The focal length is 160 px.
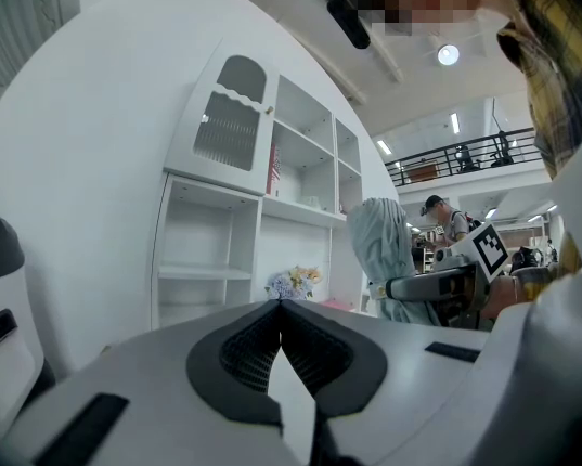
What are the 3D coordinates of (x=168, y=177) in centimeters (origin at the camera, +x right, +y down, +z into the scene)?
(-30.1, -13.5, 32.5)

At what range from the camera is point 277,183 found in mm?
628

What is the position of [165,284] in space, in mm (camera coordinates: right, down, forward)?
(-456, 199, 493)

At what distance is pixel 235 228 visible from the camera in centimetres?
62.5

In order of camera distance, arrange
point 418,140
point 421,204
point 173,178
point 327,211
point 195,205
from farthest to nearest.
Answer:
1. point 418,140
2. point 421,204
3. point 327,211
4. point 195,205
5. point 173,178

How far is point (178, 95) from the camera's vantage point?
482 millimetres

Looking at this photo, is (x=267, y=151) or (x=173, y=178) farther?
(x=267, y=151)

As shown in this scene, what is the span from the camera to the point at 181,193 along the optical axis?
17.17 inches

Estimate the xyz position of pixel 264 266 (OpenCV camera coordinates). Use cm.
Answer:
(-12.4, 16.1, 77.9)

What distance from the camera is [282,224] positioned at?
2.798 ft

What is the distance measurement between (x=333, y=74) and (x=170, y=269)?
245.00 inches

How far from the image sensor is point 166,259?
50.0 centimetres

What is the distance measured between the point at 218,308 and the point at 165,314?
0.695 ft

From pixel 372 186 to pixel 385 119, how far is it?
14.036ft

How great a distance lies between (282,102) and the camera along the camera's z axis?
2.409ft

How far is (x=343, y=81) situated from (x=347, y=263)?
19.528 feet

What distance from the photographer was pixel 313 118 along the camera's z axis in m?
0.86

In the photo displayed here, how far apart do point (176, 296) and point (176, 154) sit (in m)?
0.50

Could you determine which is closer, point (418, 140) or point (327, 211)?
point (327, 211)

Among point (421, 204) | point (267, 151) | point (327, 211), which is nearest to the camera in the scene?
point (267, 151)

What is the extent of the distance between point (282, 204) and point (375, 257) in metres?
0.43

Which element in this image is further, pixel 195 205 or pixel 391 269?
pixel 195 205

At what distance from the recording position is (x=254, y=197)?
0.48 metres
